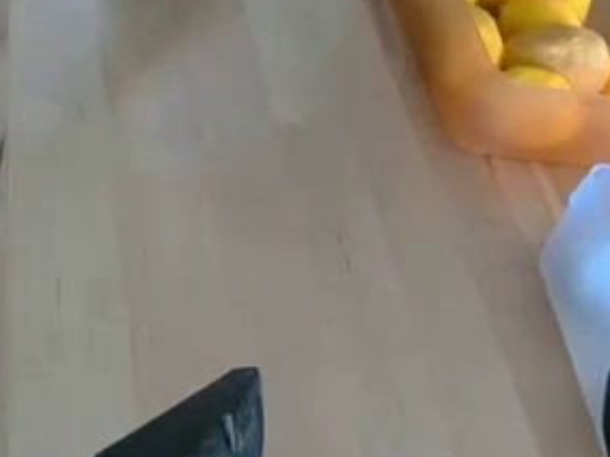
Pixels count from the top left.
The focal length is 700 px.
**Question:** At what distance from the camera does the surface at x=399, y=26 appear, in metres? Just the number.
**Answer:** 0.532

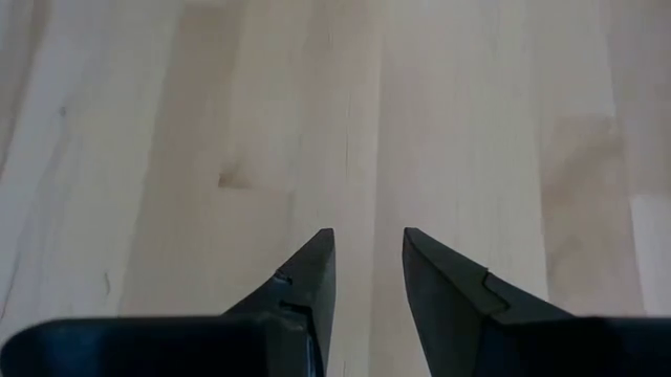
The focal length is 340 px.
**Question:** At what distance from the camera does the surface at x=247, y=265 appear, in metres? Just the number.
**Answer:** 0.190

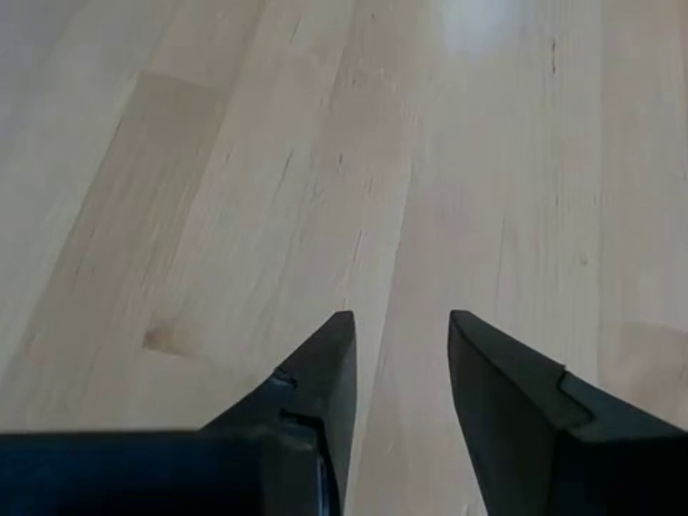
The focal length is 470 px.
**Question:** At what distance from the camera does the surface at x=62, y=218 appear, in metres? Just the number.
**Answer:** 0.203

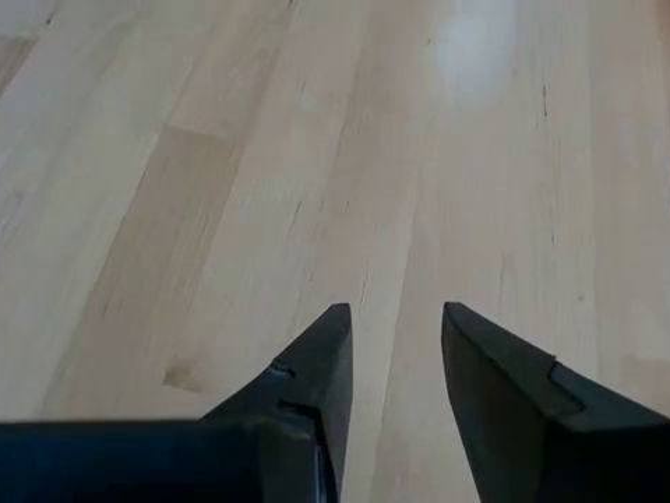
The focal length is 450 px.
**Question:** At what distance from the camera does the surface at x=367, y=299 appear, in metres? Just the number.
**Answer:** 0.210

